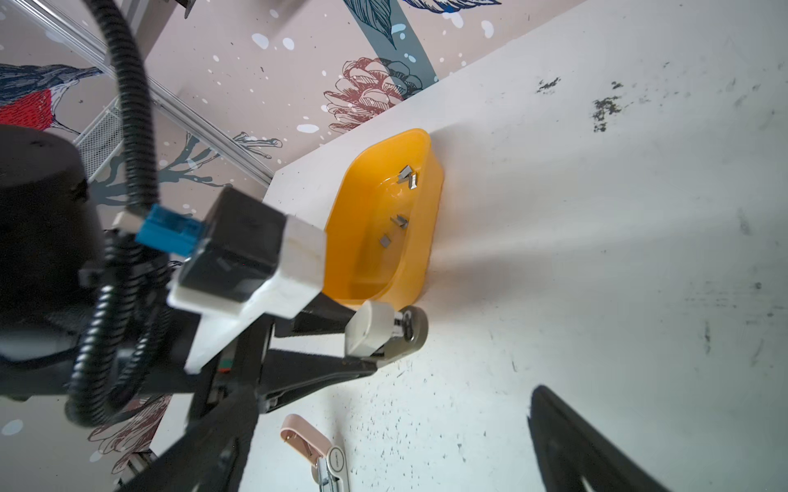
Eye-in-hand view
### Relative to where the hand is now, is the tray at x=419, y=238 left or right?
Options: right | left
right

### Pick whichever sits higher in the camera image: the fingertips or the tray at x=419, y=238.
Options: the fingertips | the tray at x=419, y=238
the tray at x=419, y=238

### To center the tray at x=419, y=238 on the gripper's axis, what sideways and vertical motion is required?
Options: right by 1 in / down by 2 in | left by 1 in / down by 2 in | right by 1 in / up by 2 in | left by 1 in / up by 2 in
right by 1 in / down by 2 in

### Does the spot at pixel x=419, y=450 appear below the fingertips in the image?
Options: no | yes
yes

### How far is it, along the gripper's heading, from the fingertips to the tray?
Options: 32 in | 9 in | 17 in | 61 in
9 in

